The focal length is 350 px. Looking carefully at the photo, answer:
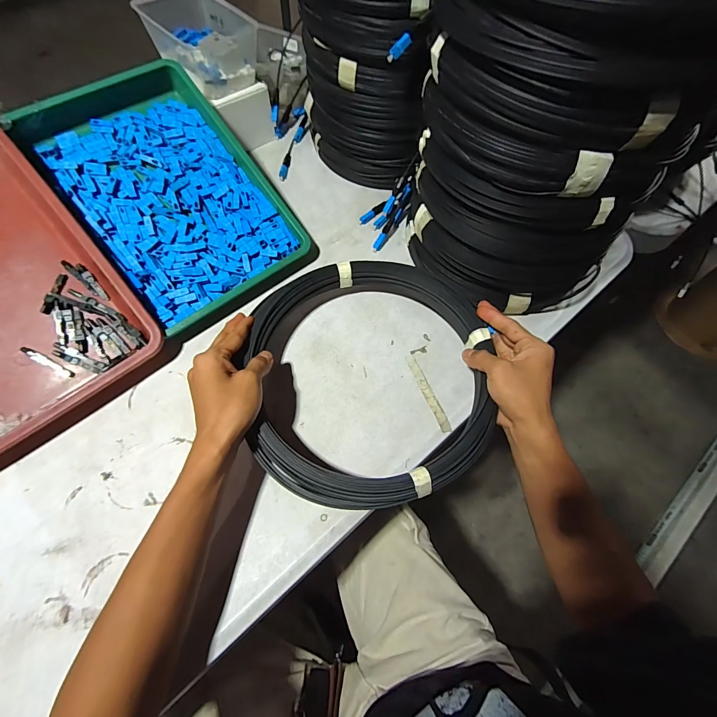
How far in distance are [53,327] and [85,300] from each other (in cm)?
4.5

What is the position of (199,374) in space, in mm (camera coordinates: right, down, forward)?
(-148, 15, 327)

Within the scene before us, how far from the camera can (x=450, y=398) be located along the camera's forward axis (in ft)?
1.382

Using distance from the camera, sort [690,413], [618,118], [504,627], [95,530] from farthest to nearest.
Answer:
[690,413] → [504,627] → [95,530] → [618,118]

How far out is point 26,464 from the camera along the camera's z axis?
376mm

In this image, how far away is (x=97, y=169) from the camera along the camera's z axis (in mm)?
450

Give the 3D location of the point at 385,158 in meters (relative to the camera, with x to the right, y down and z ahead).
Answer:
(0.040, -0.303, 0.532)

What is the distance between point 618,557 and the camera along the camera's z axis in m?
0.316

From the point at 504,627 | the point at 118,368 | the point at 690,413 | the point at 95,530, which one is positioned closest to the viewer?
the point at 95,530

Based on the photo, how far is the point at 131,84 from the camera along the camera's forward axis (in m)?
0.468

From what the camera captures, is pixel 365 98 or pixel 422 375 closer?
pixel 422 375

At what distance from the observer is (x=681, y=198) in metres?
0.587

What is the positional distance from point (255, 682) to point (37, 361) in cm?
46.2

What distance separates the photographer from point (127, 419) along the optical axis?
0.403 m

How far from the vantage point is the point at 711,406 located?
1.171m

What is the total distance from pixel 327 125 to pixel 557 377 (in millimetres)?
1215

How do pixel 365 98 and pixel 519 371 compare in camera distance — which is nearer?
pixel 519 371

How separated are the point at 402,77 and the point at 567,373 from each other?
1228 mm

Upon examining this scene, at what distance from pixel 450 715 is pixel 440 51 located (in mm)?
596

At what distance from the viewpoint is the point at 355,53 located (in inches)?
17.38

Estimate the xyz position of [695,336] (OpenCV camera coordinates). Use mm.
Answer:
(1234, -82, 1287)

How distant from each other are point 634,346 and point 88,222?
1.596 m
